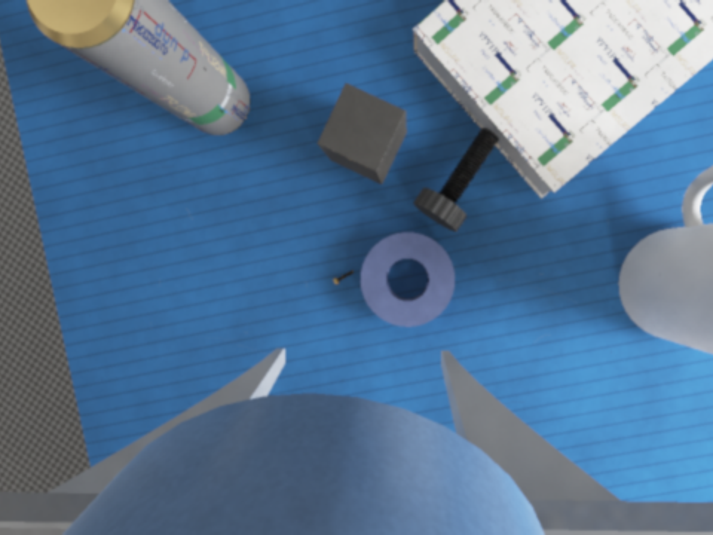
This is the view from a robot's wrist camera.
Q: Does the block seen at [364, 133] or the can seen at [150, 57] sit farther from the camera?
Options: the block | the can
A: the block
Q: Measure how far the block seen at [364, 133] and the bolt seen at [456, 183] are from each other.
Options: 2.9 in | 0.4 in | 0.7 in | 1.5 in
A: 2.9 in
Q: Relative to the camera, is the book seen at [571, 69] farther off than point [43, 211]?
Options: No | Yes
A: No
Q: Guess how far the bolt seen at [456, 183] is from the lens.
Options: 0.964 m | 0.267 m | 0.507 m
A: 0.267 m
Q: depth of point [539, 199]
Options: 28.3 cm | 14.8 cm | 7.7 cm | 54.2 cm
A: 28.3 cm
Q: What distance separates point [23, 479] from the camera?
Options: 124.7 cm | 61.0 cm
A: 124.7 cm
